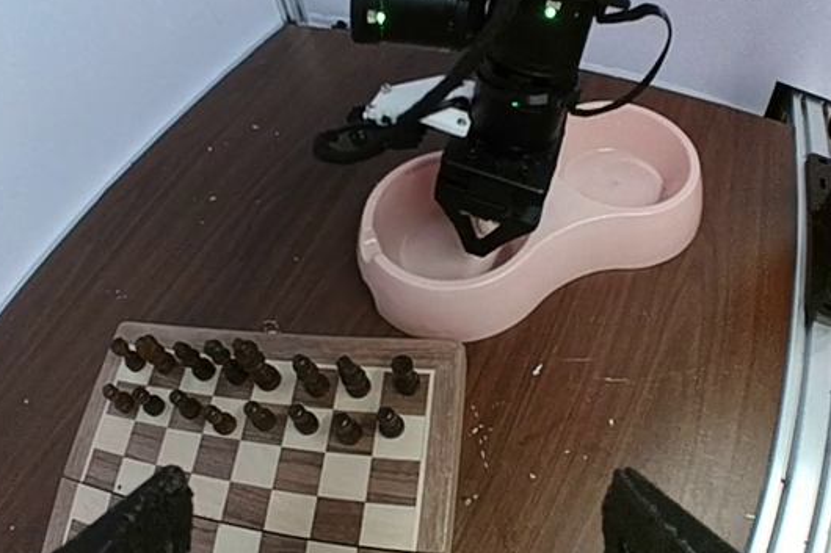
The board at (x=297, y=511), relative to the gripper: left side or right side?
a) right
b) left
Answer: b
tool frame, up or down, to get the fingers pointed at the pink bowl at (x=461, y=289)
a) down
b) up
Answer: a
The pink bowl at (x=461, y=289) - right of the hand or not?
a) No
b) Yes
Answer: b
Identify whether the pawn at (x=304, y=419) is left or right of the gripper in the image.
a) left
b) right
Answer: a
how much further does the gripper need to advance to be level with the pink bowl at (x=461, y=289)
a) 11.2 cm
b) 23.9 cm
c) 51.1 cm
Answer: b
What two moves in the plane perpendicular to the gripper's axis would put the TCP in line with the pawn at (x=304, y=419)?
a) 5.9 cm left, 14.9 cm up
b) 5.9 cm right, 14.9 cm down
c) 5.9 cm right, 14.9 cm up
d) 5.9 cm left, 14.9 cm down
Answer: d
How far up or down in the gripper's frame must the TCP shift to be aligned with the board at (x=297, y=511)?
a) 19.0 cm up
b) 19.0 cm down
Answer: b
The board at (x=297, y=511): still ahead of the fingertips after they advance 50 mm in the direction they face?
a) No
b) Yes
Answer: b
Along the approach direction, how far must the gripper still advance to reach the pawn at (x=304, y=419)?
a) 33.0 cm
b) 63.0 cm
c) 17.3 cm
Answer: c
